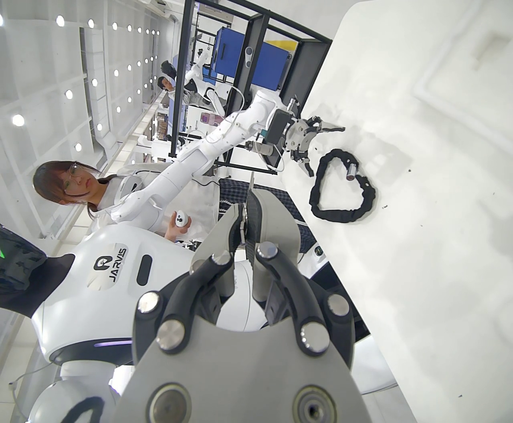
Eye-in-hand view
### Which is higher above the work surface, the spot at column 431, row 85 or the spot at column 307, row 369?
It's the spot at column 307, row 369.

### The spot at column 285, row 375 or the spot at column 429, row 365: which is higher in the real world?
It's the spot at column 285, row 375.

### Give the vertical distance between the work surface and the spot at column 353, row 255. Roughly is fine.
Its height is 0.00 meters.

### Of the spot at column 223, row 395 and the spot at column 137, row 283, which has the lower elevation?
It's the spot at column 223, row 395.

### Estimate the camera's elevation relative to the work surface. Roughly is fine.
The camera is at 0.42 meters.

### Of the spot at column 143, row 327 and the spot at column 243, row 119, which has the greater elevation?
The spot at column 143, row 327 is higher.

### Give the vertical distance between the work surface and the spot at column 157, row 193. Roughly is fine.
It's 0.47 meters up.

